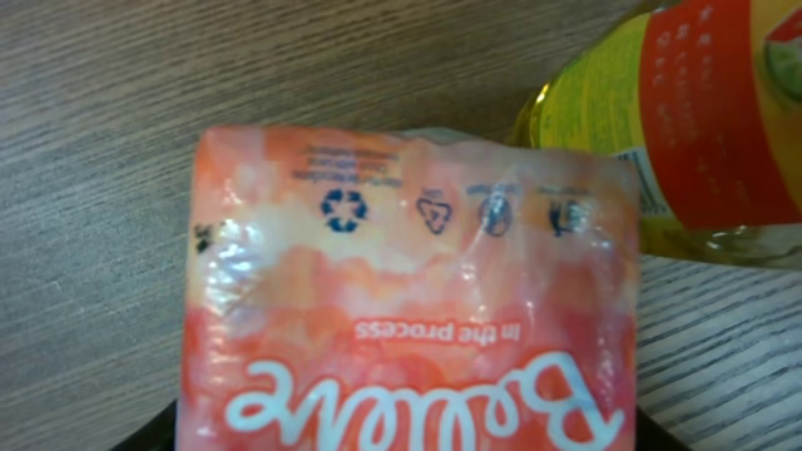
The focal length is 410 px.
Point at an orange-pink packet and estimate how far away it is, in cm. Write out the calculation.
Location: (401, 301)
Edges: (187, 287), (636, 301)
Size in pixels = √((636 − 187)² + (301 − 287)²) = 449 px
Actual size ≈ 5.4 cm
Distance = focal length × actual size ÷ size in pixels = 410 × 5.4 ÷ 449 = 4.9 cm
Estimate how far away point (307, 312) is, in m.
0.044
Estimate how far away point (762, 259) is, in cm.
7.4
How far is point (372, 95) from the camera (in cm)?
15.6
